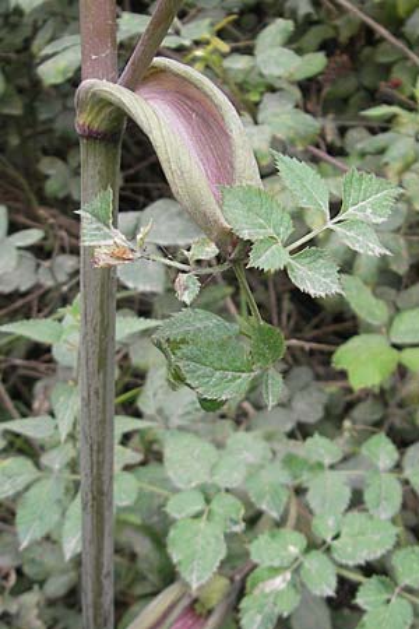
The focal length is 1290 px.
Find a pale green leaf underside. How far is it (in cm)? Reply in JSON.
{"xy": [215, 368], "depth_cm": 64.0}
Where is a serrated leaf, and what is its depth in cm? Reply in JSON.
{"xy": [196, 326], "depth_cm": 66.2}
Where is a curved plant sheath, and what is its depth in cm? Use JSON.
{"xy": [180, 136], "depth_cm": 66.1}
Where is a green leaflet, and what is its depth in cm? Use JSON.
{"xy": [196, 550], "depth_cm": 100.1}
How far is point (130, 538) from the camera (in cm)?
121.6
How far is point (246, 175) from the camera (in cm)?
63.8
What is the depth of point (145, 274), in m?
1.194
